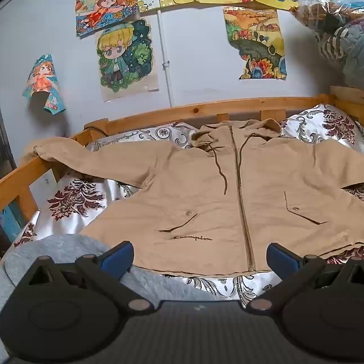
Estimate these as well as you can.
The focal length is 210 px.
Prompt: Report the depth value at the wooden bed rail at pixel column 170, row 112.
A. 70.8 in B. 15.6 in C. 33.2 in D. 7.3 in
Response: C.

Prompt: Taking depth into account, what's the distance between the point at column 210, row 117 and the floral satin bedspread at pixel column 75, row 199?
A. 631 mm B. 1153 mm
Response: A.

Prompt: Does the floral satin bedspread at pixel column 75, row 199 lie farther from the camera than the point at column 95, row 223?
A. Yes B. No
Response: A.

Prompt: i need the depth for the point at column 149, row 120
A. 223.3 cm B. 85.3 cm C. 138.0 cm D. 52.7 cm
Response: B.

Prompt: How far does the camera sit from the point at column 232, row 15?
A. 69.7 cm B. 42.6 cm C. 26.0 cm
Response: A.

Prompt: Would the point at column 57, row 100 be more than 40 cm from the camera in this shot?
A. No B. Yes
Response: B.

